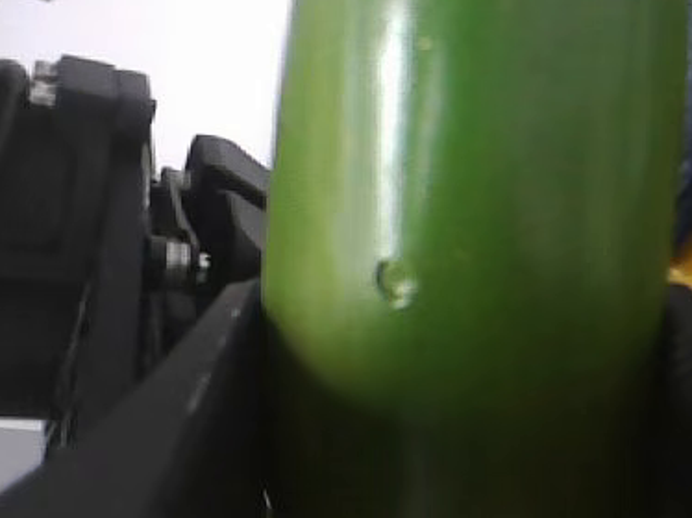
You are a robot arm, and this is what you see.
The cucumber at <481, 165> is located 44 mm from the end effector's fingertips.
